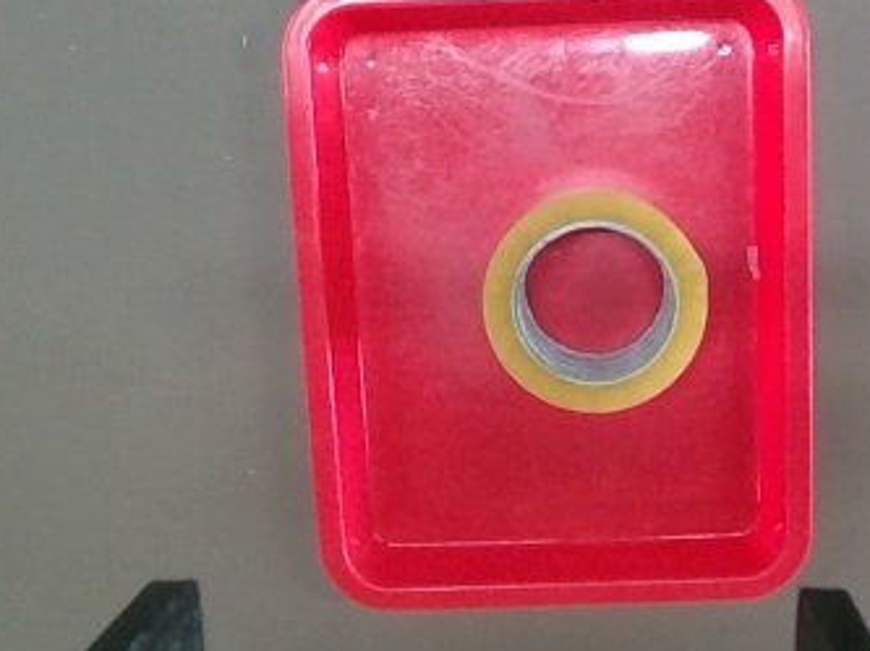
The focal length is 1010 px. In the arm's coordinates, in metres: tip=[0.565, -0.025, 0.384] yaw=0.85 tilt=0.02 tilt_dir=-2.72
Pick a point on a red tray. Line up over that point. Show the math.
Red tray: pixel (544, 45)
Going straight down, the gripper lands at: (564, 277)
Error right in the image ~ -0.009 m
Error up in the image ~ 0.124 m
Image right, in the arm's axes = (cos(yaw), sin(yaw)) = (cos(0.85), sin(0.85)) = (0.660, 0.751)
Image up, in the arm's axes = (-sin(yaw), cos(yaw)) = (-0.751, 0.660)
Move = error right * image right + error up * image up = -0.009 * (0.660, 0.751) + 0.124 * (-0.751, 0.660) = (-0.099, 0.075) m
Goal = tip + move = (0.565, -0.025) + (-0.099, 0.075) = (0.466, 0.050) m
Length of the move = sqrt((-0.099)**2 + 0.075**2) = 0.124 m
Already lined up (within 0.02 m)? 0.124 >= 0.02, so no
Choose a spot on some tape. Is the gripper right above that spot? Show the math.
Tape: pixel (599, 301)
Going straight down, the gripper lands at: (564, 277)
Error right in the image ~ 0.019 m
Error up in the image ~ -0.014 m
Image right, in the arm's axes = (cos(yaw), sin(yaw)) = (cos(0.85), sin(0.85)) = (0.660, 0.751)
Image up, in the arm's axes = (-sin(yaw), cos(yaw)) = (-0.751, 0.660)
Move = error right * image right + error up * image up = 0.019 * (0.660, 0.751) + (-0.014) * (-0.751, 0.660) = (0.023, 0.005) m
Goal = tip + move = (0.565, -0.025) + (0.023, 0.005) = (0.588, -0.020) m
Length of the move = sqrt(0.023**2 + 0.005**2) = 0.024 m
Lined up (within 0.02 m)? 0.024 >= 0.02, so no
